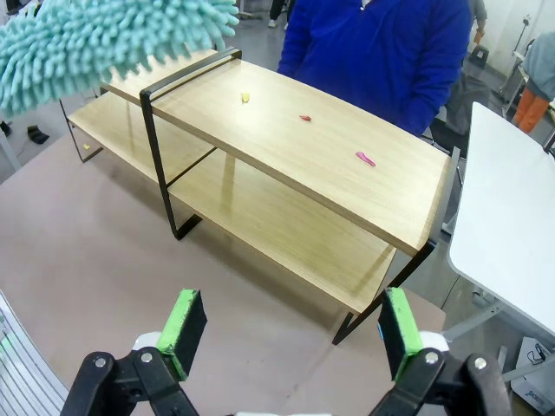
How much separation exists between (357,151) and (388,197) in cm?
7.8

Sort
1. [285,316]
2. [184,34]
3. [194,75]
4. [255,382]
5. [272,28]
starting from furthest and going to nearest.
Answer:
[272,28] → [285,316] → [255,382] → [194,75] → [184,34]

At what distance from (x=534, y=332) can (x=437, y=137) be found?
1.443 metres

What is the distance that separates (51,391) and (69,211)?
438 mm

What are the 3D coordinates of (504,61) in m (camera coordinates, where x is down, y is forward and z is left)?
(-2.555, 3.796, -3.795)

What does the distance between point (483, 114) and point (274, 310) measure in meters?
1.457

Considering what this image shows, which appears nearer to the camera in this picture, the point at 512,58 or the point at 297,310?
the point at 297,310

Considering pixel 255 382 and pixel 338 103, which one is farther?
pixel 255 382

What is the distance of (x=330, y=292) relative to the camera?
0.451 m

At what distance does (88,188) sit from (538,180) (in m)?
1.686

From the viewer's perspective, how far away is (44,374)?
429 millimetres

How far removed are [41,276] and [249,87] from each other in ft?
1.980

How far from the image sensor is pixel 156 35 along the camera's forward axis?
0.690ft

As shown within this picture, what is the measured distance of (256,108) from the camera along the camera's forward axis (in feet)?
1.344

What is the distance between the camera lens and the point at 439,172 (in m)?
0.383

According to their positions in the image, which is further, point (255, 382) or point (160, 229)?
point (160, 229)

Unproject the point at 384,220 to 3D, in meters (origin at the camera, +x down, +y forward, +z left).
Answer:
(0.007, 0.313, -0.111)

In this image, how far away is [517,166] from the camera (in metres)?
1.064

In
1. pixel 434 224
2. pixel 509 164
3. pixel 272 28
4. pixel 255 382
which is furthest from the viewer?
pixel 272 28

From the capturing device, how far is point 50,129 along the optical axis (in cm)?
209.7

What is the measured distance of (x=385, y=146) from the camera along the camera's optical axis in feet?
1.301

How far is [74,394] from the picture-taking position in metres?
0.070

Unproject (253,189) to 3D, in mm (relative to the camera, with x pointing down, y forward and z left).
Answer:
(-45, 560, 44)
